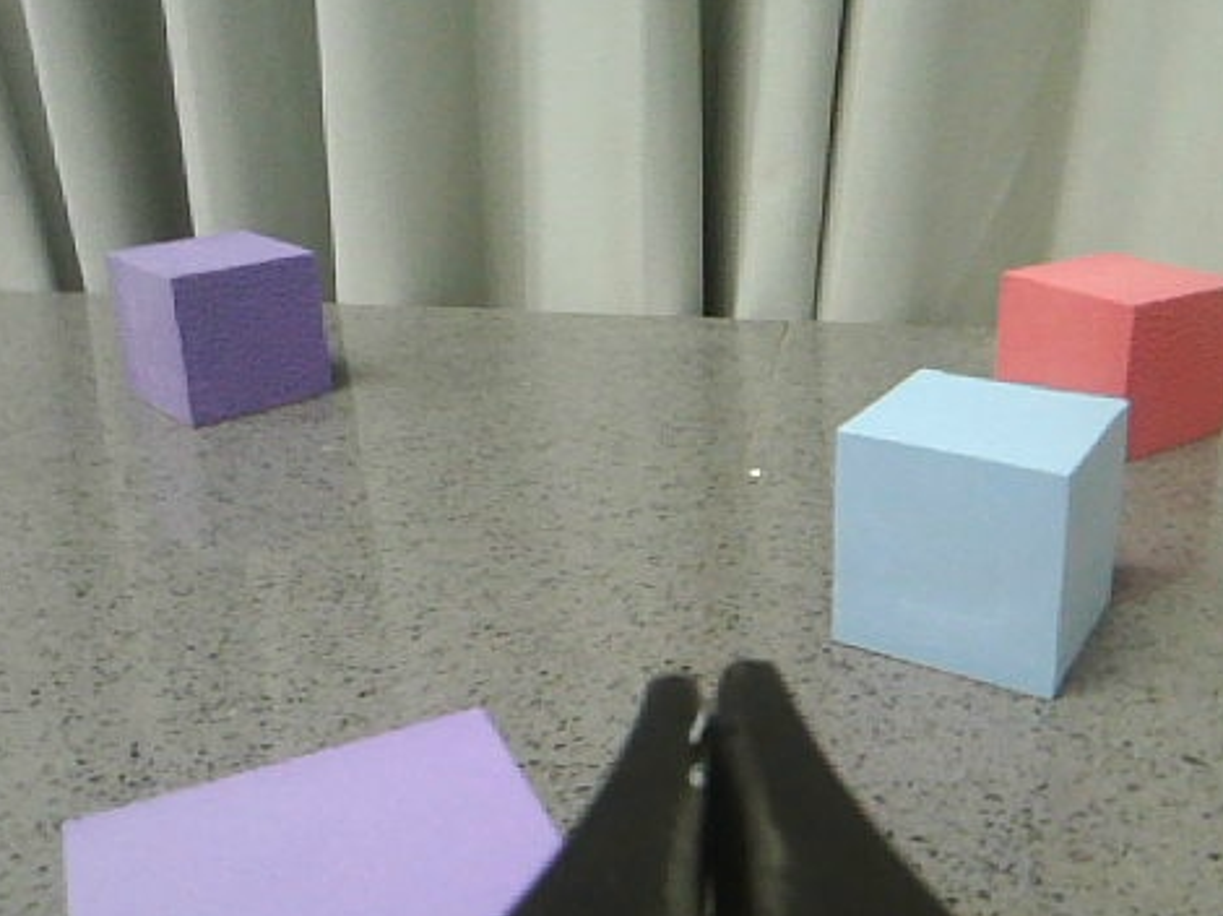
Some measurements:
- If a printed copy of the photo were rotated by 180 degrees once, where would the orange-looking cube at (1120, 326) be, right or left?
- left
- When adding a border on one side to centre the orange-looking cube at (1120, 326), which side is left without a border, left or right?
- left
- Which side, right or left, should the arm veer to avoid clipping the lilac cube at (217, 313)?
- right
